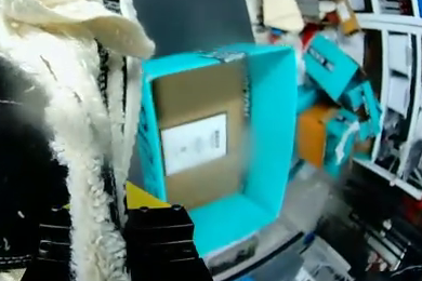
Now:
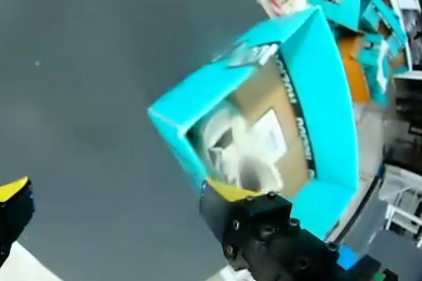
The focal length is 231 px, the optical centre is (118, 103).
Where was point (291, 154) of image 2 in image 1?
[229, 159]
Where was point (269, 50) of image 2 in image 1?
[236, 55]
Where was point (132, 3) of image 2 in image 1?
out of view
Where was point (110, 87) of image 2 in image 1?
hidden
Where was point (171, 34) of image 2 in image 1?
[170, 18]
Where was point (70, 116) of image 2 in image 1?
hidden
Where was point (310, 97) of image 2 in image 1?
[260, 121]
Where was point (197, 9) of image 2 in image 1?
[198, 10]
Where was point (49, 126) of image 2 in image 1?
hidden
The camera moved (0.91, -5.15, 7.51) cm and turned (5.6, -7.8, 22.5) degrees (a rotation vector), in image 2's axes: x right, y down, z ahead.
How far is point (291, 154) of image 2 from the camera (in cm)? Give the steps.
In image 1: (229, 159)
Lens distortion: too large to triangulate
Estimated depth ≈ 38.7 cm
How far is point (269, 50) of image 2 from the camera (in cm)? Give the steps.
In image 1: (236, 55)
Lens distortion: too large to triangulate
Estimated depth ≈ 20.9 cm
